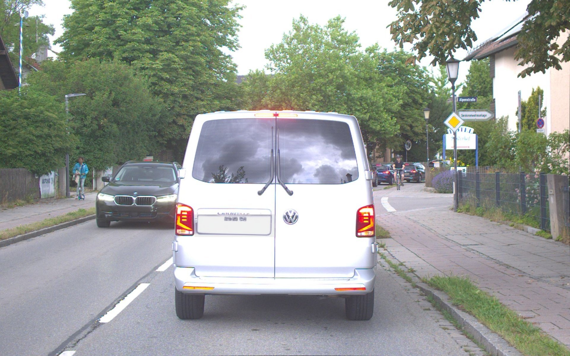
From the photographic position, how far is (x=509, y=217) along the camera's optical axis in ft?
74.2

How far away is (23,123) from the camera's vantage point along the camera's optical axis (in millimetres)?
31949

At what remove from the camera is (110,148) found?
44.8 metres

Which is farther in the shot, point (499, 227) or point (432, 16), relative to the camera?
point (499, 227)

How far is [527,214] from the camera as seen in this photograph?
827 inches

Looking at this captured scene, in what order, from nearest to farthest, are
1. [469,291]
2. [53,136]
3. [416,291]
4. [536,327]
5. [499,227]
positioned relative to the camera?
[536,327], [469,291], [416,291], [499,227], [53,136]

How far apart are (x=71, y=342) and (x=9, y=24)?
50.5m

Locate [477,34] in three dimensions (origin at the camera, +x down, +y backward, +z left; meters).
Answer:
(-1.72, -12.59, -2.41)

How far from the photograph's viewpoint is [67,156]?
3301cm

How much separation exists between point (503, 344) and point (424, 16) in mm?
6862

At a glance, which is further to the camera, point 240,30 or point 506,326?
point 240,30

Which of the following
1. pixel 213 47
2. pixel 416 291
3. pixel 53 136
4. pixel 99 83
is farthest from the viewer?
pixel 213 47

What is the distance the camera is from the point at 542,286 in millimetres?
11607

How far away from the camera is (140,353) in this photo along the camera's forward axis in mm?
8370

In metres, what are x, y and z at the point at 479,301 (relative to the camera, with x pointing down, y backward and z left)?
(1.21, -9.75, -1.88)

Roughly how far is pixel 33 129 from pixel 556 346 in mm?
26387

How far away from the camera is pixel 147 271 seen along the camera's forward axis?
13825 millimetres

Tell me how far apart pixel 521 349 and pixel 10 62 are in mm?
50505

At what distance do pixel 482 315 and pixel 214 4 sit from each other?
5129 centimetres

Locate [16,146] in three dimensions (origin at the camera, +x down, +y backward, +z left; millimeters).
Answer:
(-852, -31821, 8342)

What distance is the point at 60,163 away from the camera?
108ft

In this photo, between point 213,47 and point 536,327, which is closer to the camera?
point 536,327

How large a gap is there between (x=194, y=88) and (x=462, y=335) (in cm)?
4818
